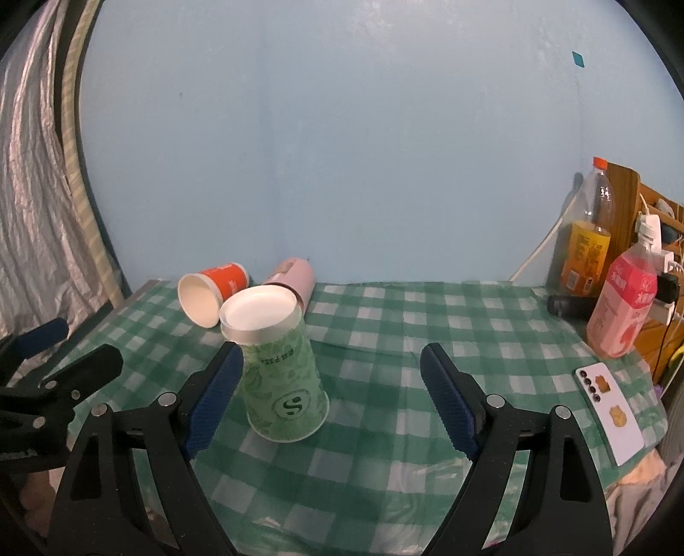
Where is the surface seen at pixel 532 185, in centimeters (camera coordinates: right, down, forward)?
(34.2, -15.6, 33.3)

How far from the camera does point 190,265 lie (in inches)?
20.14

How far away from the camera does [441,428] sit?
21.1 cm

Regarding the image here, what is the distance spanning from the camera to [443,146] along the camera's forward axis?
33.9 centimetres

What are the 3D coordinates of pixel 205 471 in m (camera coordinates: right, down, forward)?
(-0.117, 0.180, 0.175)

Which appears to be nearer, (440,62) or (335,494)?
(335,494)

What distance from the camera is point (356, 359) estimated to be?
310 millimetres

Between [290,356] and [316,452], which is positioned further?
[316,452]

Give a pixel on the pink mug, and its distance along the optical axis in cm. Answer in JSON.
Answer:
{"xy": [293, 278], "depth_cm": 36.4}

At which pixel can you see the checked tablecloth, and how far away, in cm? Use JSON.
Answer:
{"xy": [385, 342], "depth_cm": 33.4}

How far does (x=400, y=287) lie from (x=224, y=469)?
0.38 metres

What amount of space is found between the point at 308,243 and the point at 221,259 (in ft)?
0.60

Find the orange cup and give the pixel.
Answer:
(212, 295)

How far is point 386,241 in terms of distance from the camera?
42.8 cm

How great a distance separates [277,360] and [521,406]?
26.1 centimetres

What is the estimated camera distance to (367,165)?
375mm

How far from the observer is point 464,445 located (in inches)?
2.45

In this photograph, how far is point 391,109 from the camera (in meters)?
0.33

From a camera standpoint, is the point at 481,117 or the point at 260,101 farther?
the point at 260,101

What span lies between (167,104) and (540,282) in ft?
2.64

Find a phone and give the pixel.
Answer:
[609, 415]
